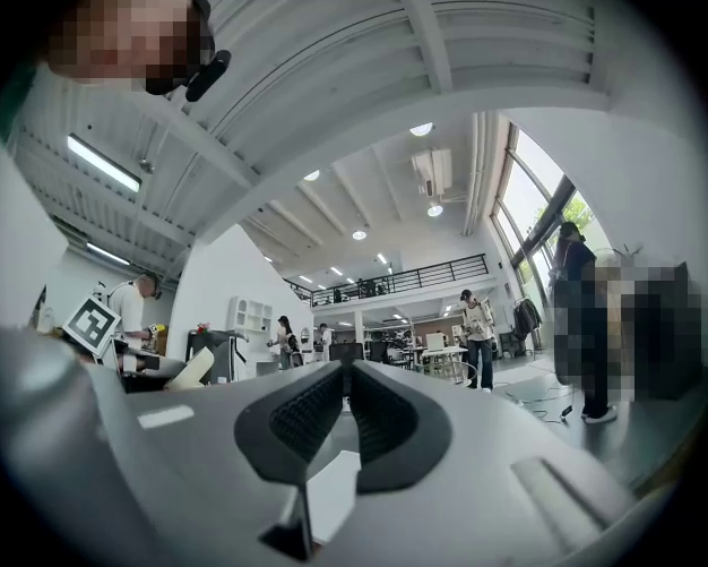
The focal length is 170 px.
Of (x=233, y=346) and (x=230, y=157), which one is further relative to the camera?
(x=233, y=346)

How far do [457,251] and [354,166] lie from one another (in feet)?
15.09

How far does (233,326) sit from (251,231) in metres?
4.99

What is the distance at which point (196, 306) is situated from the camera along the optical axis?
209.8cm

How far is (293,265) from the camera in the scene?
841.7 cm

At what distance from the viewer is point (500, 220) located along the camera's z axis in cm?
411.0

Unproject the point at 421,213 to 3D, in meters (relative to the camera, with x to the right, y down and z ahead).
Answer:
(2.662, -2.739, 6.171)

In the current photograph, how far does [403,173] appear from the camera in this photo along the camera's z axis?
4632mm

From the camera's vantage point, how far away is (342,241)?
7.67m

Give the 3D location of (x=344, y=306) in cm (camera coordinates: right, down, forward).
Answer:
(-38.5, 91.0, 678.7)

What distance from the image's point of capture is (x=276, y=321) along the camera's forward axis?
394.2cm

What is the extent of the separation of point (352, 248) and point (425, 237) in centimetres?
312.7

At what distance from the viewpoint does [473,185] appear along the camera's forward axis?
3681 mm

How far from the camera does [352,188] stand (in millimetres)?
5181

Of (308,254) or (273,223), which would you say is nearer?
(273,223)

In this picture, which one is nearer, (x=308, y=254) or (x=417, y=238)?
(x=417, y=238)

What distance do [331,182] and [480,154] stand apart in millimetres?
4327

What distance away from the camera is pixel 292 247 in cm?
793.5

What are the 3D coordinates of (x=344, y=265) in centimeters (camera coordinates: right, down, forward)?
(-42.5, -80.0, 745.9)

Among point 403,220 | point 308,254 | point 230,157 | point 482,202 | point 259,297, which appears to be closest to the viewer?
point 230,157

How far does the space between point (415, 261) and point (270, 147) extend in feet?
19.36

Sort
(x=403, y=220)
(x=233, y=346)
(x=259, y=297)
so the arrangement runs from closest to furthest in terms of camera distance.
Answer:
(x=233, y=346) → (x=259, y=297) → (x=403, y=220)

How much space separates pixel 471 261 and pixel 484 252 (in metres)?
0.59
